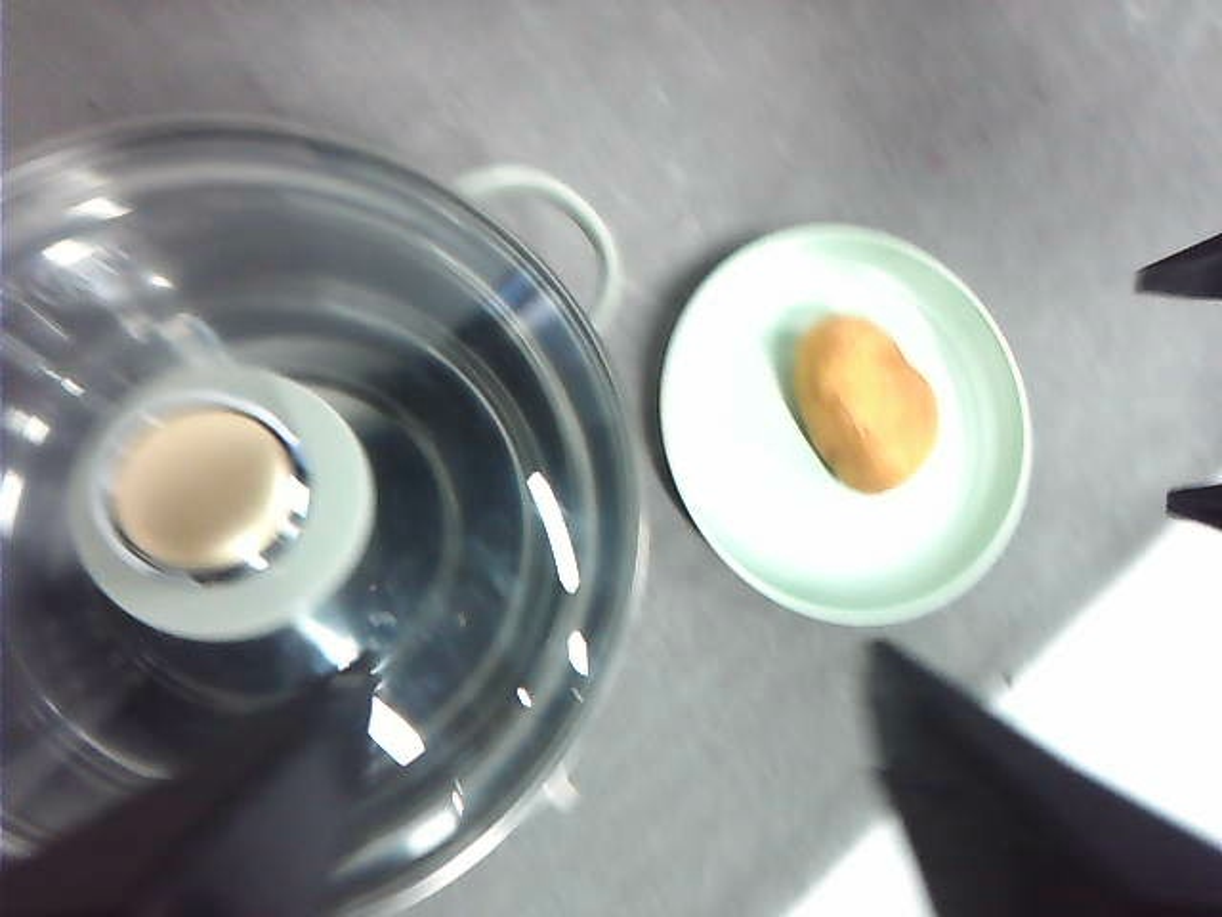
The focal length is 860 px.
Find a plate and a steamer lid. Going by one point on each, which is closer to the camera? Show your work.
Plate: at (745, 383), depth ≈ 45.5 cm
Steamer lid: at (478, 383), depth ≈ 36.4 cm
Depths: 36.4 < 45.5
Closer to the camera: steamer lid
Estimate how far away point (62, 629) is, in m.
0.323
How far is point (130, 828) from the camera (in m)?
0.080
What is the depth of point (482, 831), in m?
0.264
